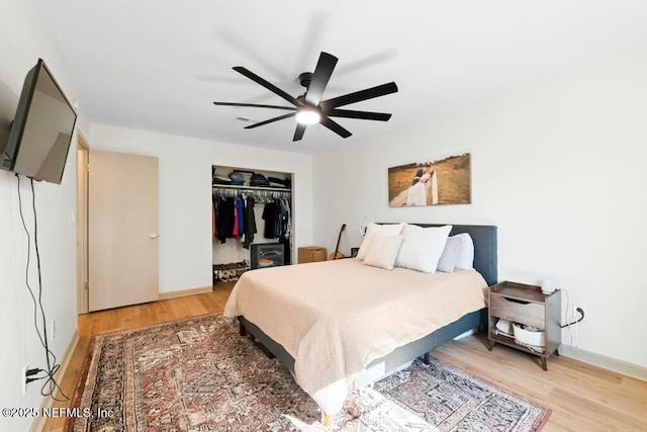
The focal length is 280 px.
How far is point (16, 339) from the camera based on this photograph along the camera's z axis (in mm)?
1271

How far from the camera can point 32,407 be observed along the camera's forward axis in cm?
141

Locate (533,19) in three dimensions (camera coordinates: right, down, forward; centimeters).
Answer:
(128, -120, 169)

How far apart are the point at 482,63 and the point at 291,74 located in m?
1.51

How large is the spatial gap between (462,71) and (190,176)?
3.64 m

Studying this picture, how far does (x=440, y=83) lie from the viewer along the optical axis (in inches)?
98.0

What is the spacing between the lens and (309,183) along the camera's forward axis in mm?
5348

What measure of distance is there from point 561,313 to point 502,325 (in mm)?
464

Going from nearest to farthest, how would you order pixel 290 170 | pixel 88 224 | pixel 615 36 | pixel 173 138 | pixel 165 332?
pixel 615 36 → pixel 165 332 → pixel 88 224 → pixel 173 138 → pixel 290 170

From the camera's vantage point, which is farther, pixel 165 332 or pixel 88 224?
pixel 88 224

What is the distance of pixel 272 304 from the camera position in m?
2.01

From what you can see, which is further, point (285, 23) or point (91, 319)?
point (91, 319)

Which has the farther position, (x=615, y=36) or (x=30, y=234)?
(x=615, y=36)

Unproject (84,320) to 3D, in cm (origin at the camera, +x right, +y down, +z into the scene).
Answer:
(-268, 117, 312)

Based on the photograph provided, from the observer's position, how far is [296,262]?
520 cm

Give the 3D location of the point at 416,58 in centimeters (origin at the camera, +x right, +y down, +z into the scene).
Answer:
(70, -119, 210)

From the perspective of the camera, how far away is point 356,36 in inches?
72.2

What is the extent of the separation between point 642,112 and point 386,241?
2081mm

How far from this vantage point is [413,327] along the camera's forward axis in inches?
73.2

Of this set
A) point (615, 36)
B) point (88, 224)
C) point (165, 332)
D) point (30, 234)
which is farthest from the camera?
point (88, 224)

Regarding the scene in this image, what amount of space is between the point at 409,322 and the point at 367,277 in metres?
0.63

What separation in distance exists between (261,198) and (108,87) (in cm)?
290

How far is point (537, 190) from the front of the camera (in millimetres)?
2418
